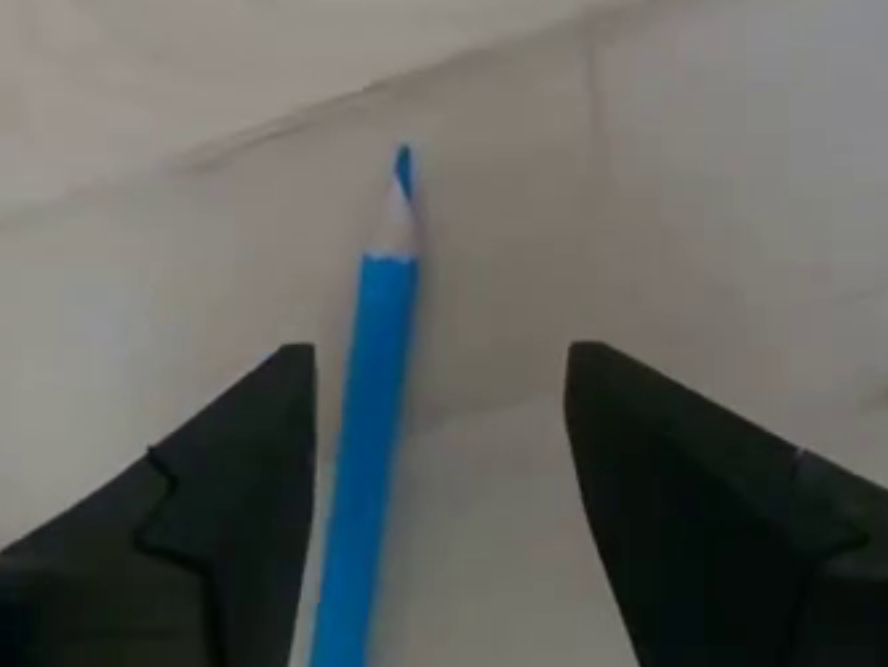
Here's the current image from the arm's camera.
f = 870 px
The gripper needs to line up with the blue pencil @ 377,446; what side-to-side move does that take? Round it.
Left by 1 centimeter.
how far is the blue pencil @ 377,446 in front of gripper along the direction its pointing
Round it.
1 centimeter.
